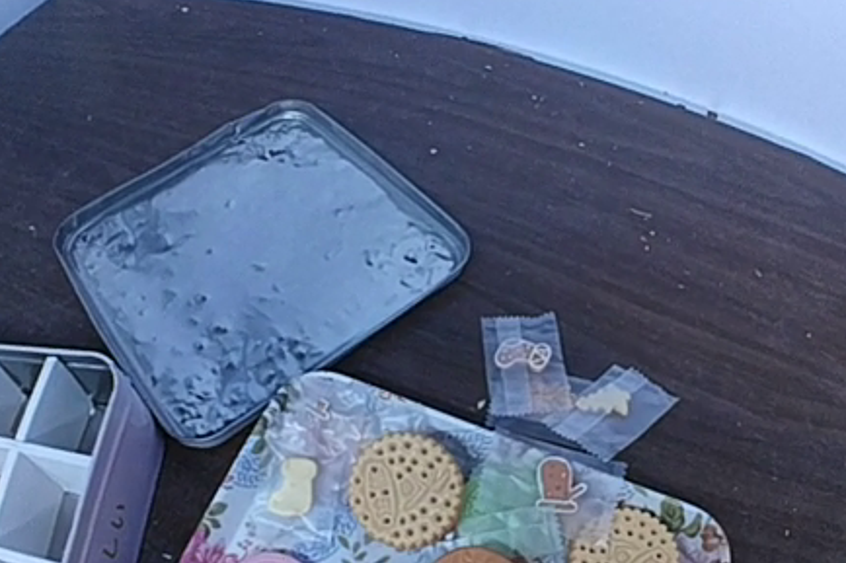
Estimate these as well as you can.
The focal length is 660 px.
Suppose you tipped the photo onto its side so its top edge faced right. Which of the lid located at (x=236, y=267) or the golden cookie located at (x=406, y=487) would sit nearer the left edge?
the golden cookie
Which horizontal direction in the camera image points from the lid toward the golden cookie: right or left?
right
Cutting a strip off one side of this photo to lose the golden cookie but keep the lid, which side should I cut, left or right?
right
